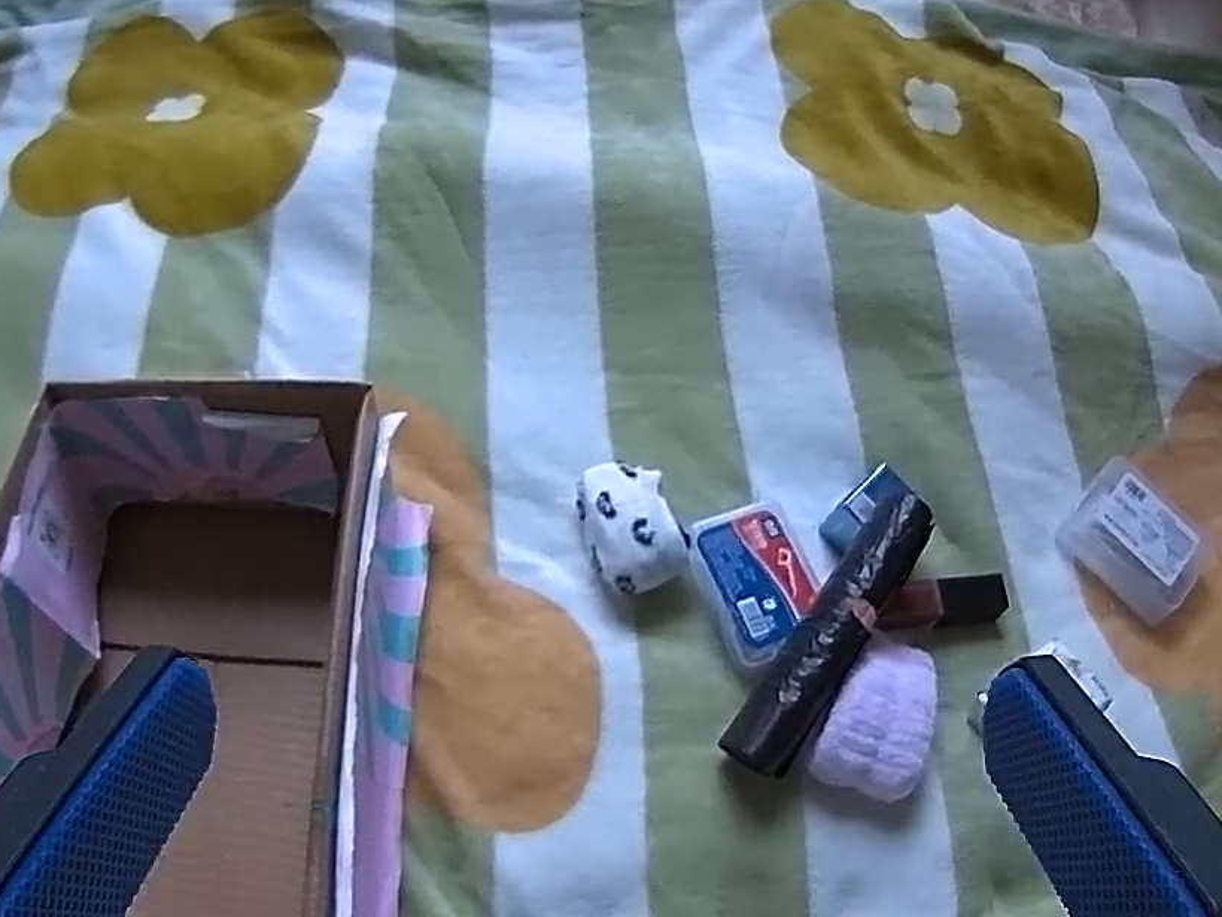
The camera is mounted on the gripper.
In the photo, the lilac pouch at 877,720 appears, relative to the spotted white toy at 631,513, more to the right.
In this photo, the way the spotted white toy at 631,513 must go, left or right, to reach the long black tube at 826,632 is right.
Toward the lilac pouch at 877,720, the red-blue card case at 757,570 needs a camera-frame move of 4.5cm to the right, 5.8cm down and 5.8cm back.
